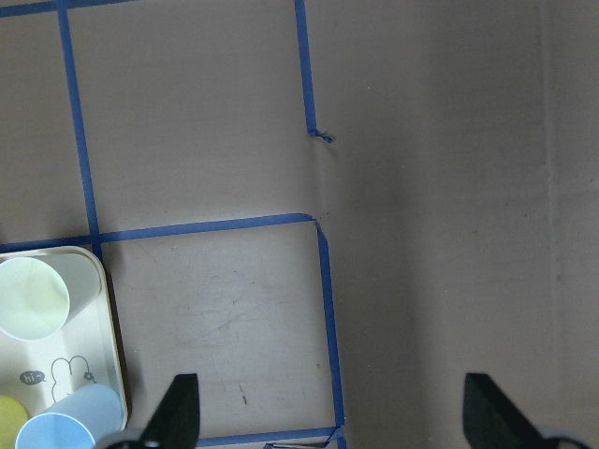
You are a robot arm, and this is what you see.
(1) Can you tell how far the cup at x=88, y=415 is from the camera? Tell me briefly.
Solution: Somewhere near 417mm.
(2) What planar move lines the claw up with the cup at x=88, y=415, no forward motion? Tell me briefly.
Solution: 219mm to the left and 153mm down in the tool frame.
